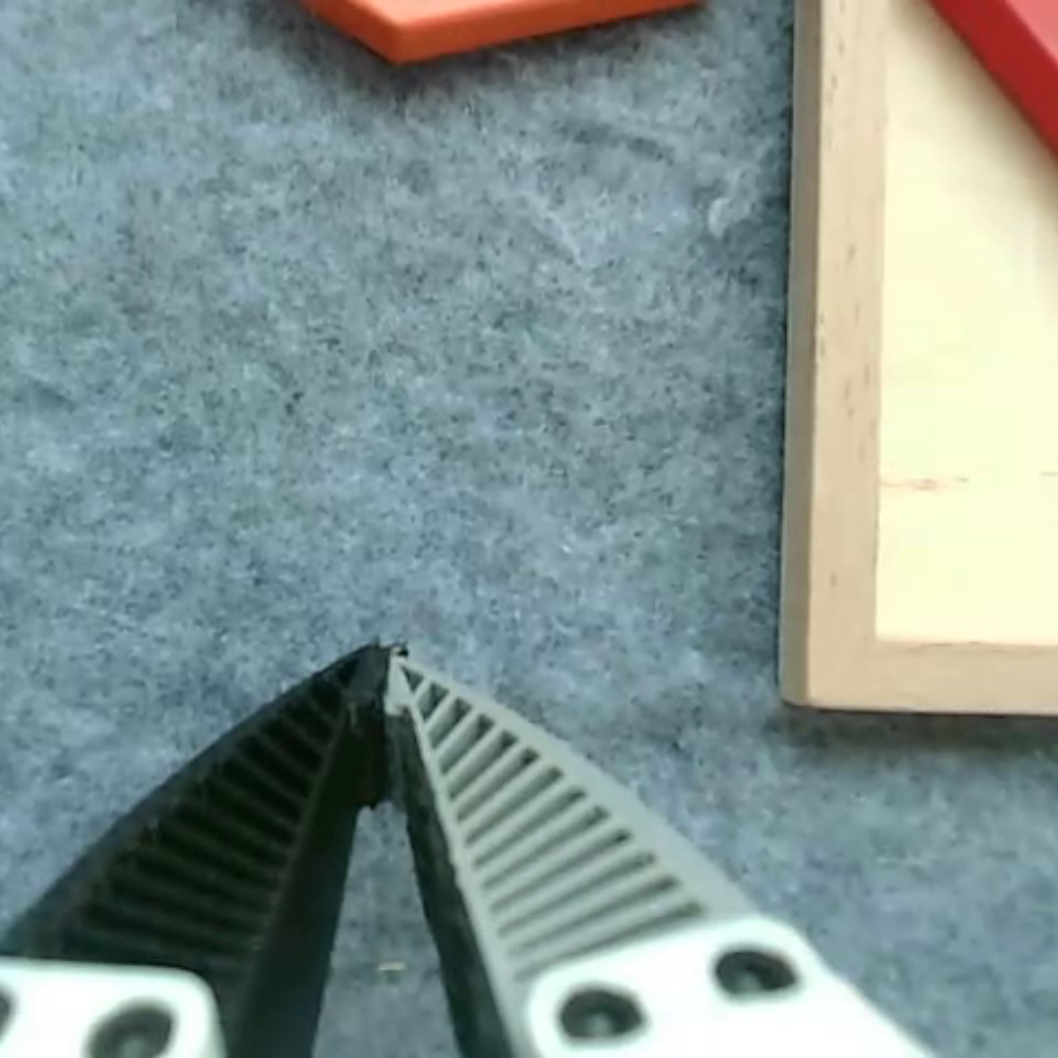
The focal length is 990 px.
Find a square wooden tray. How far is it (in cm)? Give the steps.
Pixel: (966, 486)
Edge pixels: (963, 710), (976, 62)
Apparent size = √((976 - 963)² + (710 - 62)²) = 648 px
Real size ≈ 8.9 cm
Distance = focal length × real size / apparent size = 990 × 8.9 / 648 = 13.6 cm
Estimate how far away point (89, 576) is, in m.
0.127
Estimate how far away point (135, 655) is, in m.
0.127
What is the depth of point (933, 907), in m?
0.136
